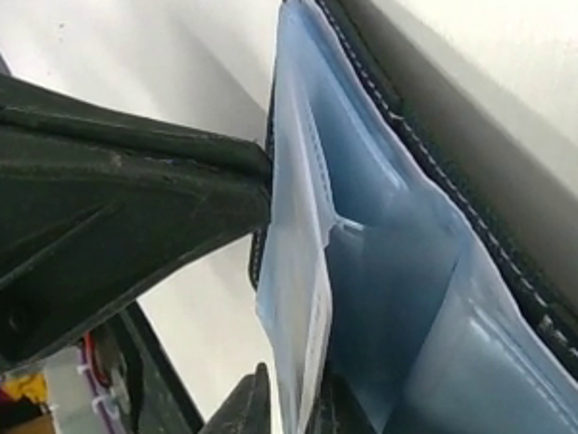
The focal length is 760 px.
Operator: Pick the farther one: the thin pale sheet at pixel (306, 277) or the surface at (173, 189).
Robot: The surface at (173, 189).
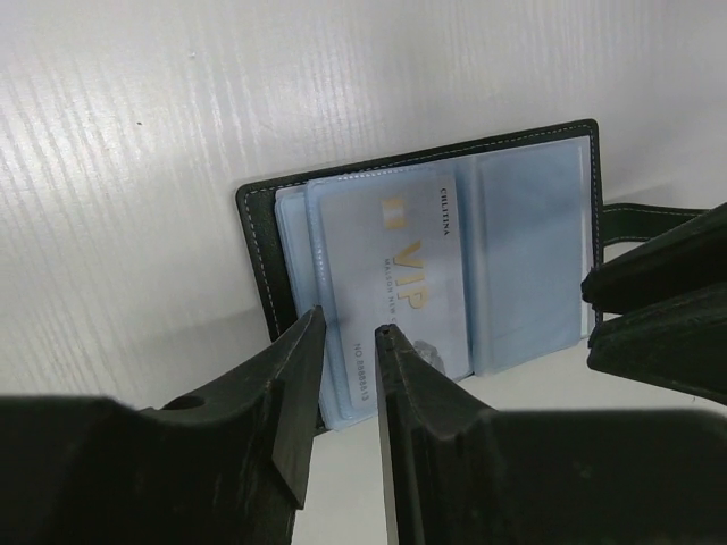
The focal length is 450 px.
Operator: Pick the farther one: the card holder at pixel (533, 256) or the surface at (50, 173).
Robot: The card holder at pixel (533, 256).
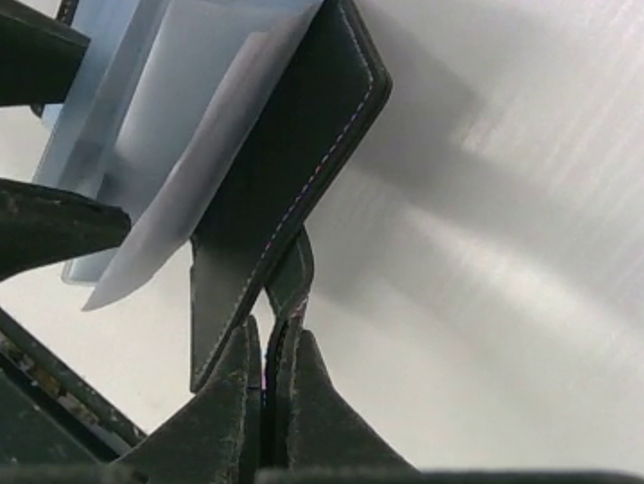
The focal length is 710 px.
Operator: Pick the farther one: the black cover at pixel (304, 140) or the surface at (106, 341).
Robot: The surface at (106, 341).
